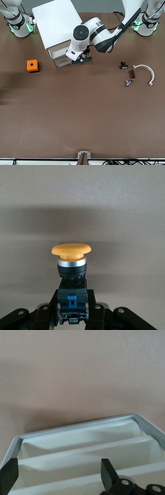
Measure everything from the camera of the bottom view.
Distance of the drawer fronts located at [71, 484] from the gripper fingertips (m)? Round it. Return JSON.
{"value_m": 0.04}
